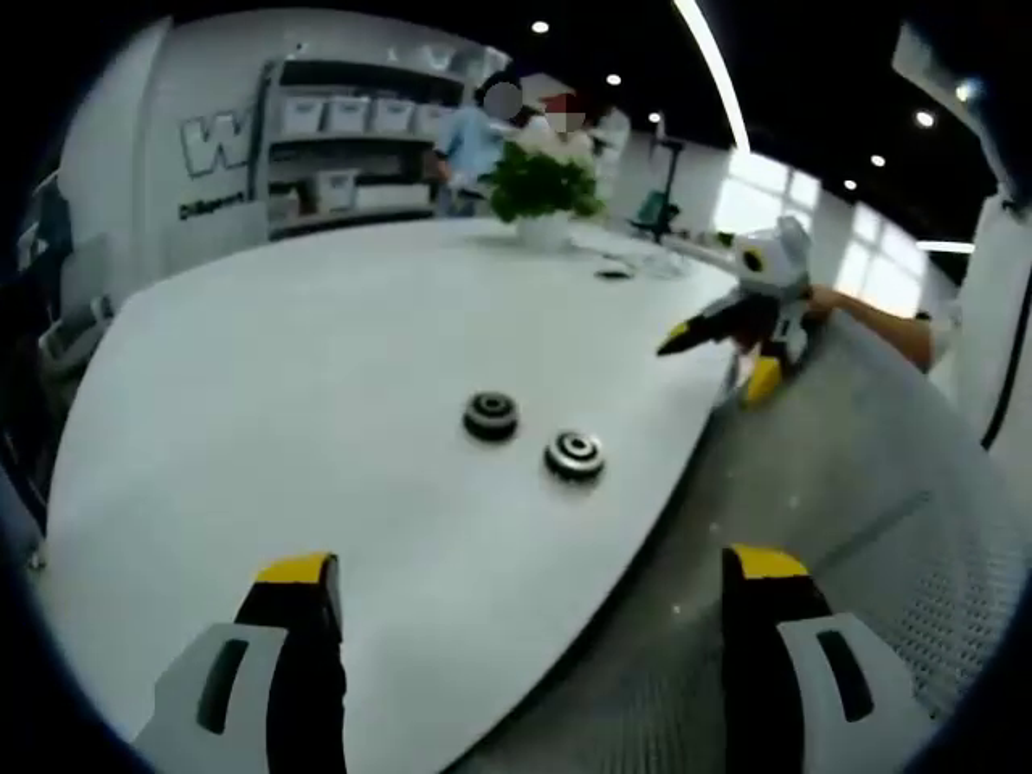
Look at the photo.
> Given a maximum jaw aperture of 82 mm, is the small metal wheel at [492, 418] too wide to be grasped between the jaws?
no
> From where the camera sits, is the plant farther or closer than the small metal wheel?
farther
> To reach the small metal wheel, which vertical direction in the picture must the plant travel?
down
